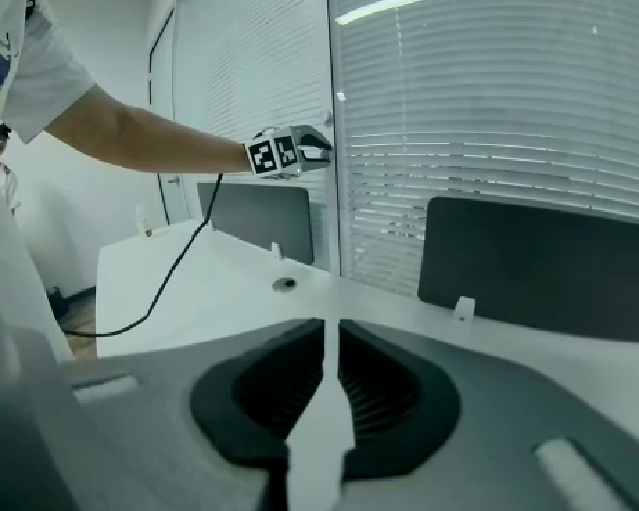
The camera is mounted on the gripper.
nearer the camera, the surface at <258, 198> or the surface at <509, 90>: the surface at <509, 90>
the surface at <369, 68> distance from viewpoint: 13.0 inches
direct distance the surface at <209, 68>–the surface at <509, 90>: 42.4 inches
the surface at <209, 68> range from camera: 25.1 inches
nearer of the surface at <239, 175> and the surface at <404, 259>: the surface at <404, 259>
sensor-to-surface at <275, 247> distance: 27.8 inches
